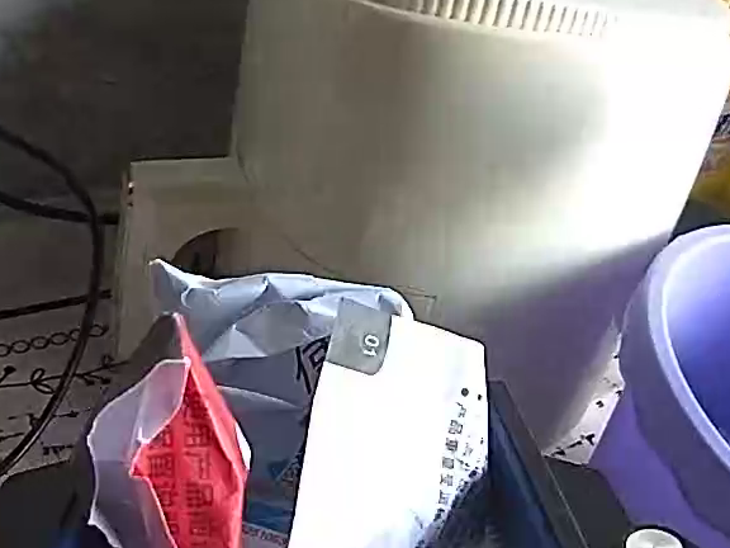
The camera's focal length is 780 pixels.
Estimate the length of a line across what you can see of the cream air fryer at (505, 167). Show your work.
Actual span ≈ 20.4 cm
Edges: (235, 109), (682, 205)
Apparent span = √((682 − 235)² + (205 − 109)²) = 457 px
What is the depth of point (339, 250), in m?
0.302
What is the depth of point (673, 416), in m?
0.225
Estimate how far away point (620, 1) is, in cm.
26.1
